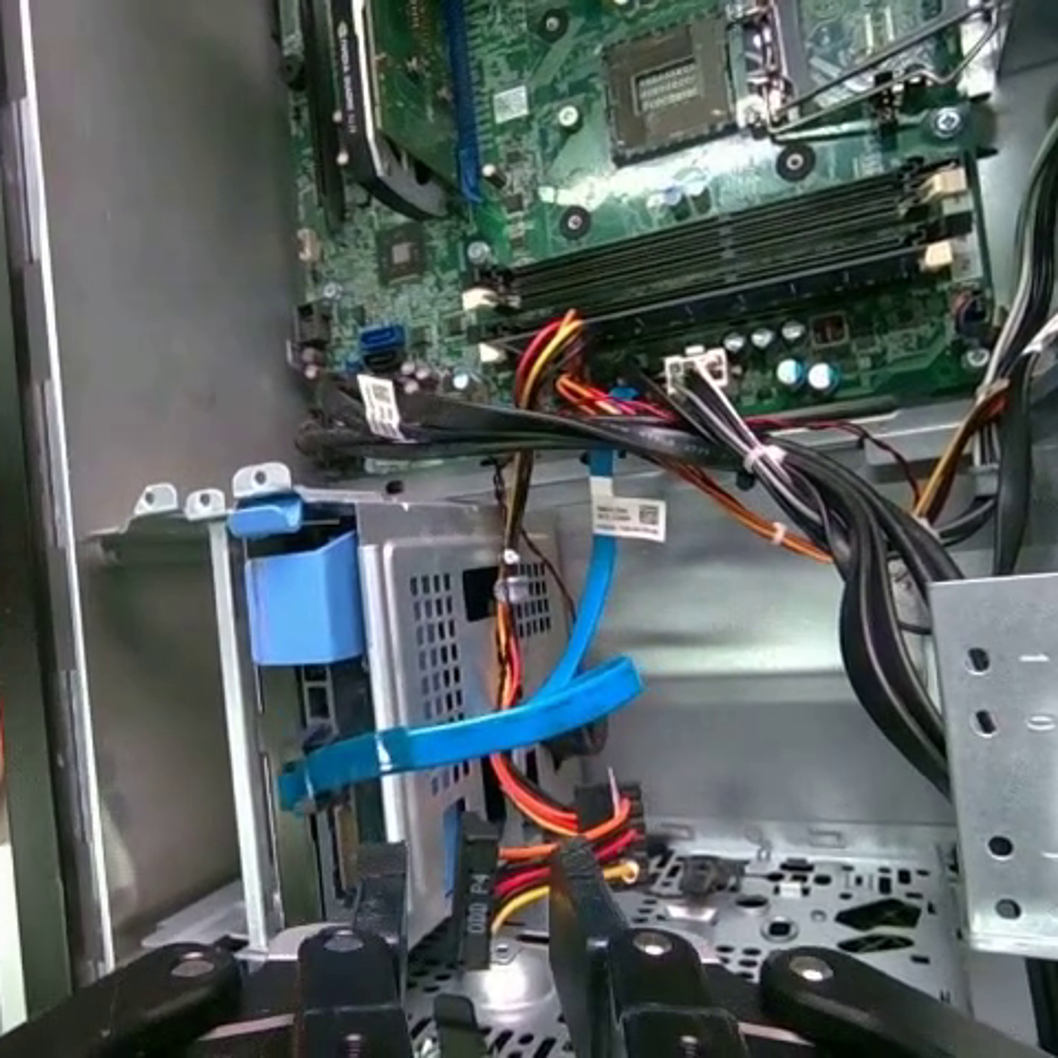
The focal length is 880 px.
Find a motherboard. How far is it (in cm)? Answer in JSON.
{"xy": [739, 177], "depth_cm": 29.0}
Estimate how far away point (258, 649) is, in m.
0.210
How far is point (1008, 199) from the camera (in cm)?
26.1
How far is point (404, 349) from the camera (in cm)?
34.7
